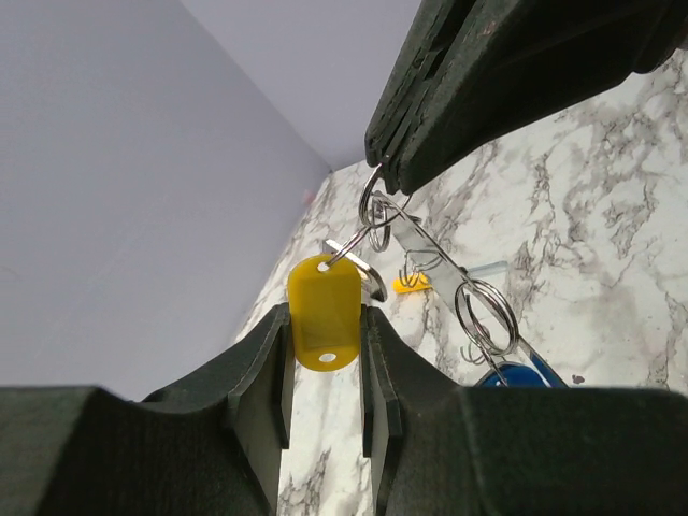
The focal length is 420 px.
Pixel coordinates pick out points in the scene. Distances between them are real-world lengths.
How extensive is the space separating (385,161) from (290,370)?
0.066 m

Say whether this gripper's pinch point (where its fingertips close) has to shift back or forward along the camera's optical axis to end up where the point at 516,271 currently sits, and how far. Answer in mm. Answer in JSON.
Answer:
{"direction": "forward", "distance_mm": 288}

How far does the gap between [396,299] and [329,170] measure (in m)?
0.522

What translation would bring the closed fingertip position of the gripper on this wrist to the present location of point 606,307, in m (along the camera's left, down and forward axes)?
(-0.225, 0.019, 0.203)

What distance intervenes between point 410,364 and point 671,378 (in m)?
0.298

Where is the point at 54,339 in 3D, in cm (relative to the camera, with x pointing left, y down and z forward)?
(40.1, 10.4, 56.9)

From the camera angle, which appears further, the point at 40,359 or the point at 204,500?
the point at 40,359

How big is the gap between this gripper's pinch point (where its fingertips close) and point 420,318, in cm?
34.8

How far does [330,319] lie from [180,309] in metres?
0.631

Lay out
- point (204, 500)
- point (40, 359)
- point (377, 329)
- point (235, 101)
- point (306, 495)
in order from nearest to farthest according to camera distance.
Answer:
point (204, 500)
point (377, 329)
point (306, 495)
point (40, 359)
point (235, 101)

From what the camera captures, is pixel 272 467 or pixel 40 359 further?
pixel 40 359

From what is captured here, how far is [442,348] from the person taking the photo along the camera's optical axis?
435mm

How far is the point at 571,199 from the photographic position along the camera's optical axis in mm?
451

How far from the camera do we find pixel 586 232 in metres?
0.412

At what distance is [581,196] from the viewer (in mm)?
445

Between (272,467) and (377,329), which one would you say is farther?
(377,329)

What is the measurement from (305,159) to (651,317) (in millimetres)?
739

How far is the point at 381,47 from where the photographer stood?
27.32 inches

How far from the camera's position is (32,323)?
0.555 m

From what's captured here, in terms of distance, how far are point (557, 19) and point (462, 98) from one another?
0.031m

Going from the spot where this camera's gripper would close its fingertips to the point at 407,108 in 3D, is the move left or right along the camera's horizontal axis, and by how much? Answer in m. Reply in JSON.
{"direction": "right", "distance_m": 0.022}

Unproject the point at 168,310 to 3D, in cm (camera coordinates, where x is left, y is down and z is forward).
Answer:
(29.2, 7.6, 68.2)

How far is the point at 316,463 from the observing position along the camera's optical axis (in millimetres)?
446

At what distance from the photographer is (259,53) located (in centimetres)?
78.9

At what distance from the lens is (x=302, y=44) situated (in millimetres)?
742

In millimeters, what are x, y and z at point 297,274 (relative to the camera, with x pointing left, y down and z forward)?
(15, 3, 123)

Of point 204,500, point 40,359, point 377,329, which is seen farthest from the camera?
point 40,359
